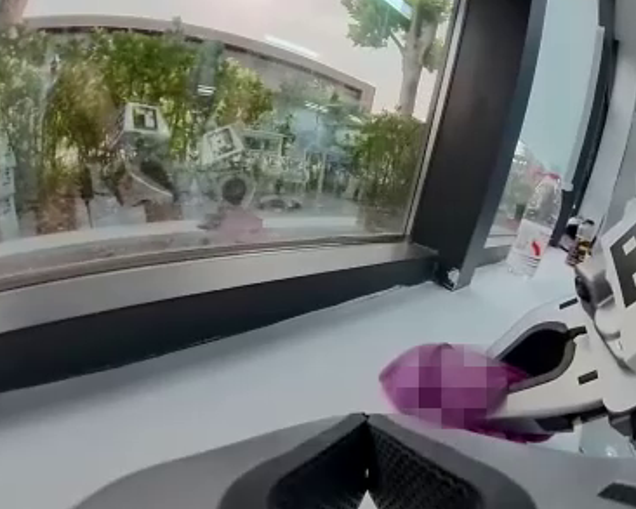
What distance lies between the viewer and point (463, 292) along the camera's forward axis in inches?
15.66

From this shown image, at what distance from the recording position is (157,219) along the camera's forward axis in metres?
0.254

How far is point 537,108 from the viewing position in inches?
25.47

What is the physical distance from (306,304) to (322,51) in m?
0.296

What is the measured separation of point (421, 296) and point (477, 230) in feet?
0.446

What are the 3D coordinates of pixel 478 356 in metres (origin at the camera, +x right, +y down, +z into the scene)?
(0.113, 0.072, 0.155)

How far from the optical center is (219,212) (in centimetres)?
28.8

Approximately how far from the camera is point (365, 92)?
1.084 feet

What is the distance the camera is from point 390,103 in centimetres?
35.5

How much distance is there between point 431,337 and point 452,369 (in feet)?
0.424

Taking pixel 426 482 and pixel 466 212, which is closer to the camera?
pixel 426 482

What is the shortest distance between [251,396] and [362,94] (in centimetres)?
37.0

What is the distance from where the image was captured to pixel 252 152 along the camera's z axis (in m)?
0.287

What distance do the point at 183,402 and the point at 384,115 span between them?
41.2 centimetres

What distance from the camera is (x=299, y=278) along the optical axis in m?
0.260

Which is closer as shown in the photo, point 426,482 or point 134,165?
point 426,482

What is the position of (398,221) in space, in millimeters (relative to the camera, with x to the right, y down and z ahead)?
(142, -61, 452)

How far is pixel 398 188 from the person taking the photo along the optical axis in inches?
16.72

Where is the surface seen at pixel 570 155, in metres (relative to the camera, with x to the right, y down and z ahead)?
(1.544, -0.690, 1.172)

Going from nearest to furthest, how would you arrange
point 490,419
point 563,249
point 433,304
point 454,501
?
1. point 454,501
2. point 490,419
3. point 433,304
4. point 563,249

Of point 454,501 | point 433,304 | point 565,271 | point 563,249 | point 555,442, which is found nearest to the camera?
point 454,501

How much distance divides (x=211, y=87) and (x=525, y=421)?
37.1 cm
